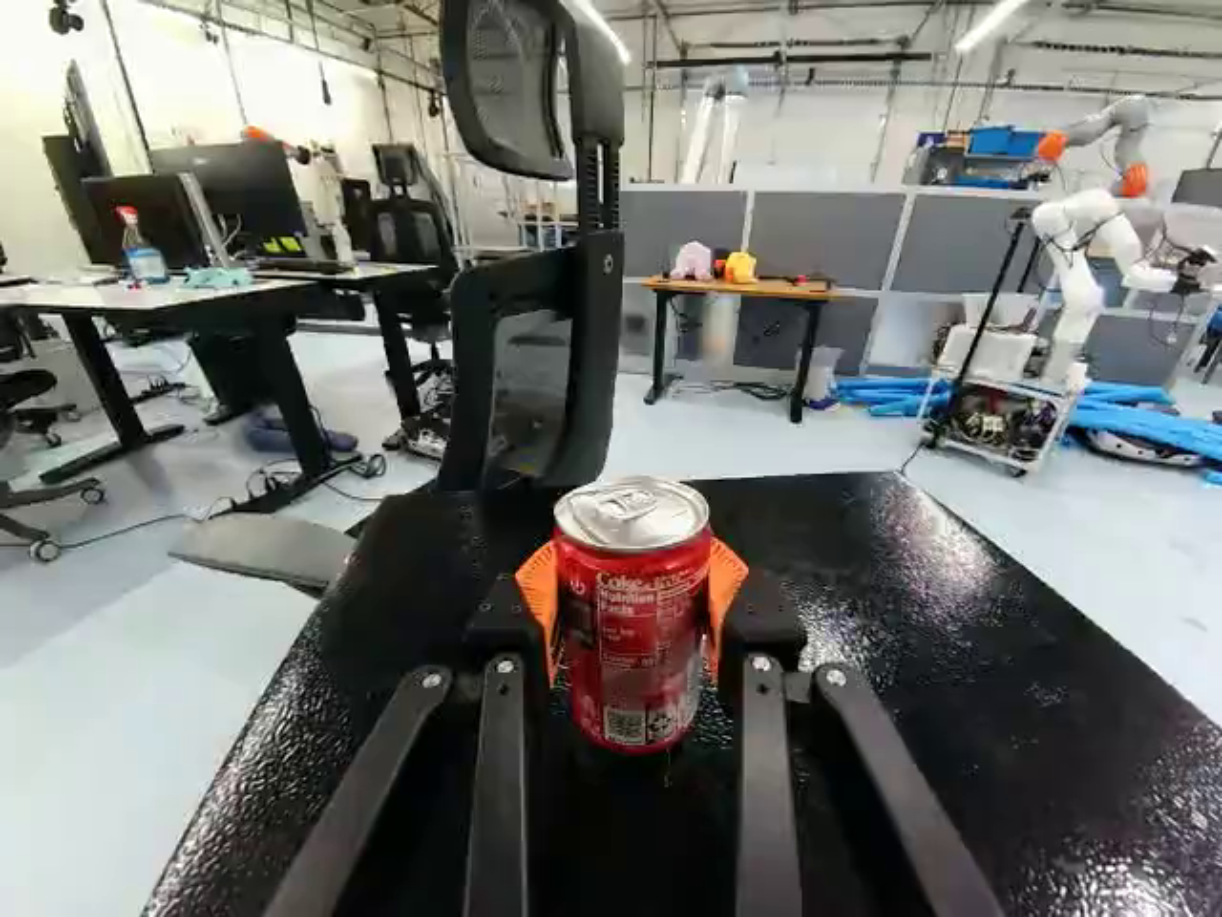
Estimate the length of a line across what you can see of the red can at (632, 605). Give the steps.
Real size ≈ 11.0 cm
Edges: (632, 478), (632, 751)
Size in the image = 751 - 478 = 273 px
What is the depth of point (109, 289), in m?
1.499
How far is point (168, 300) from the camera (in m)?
1.268
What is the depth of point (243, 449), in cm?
219.6
